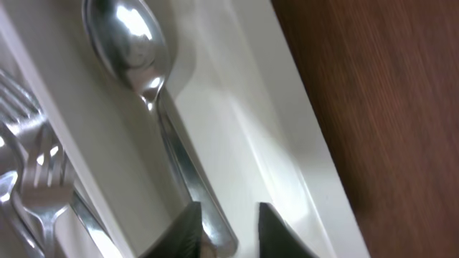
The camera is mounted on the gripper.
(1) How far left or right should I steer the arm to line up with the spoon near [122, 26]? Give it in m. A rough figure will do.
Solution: About 0.06 m to the left.
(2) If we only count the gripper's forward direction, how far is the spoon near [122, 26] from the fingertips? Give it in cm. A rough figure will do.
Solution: 8 cm forward.
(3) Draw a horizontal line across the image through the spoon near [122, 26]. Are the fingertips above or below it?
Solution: In the image, the fingertips are below the spoon near [122, 26].
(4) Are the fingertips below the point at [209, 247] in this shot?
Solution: No.
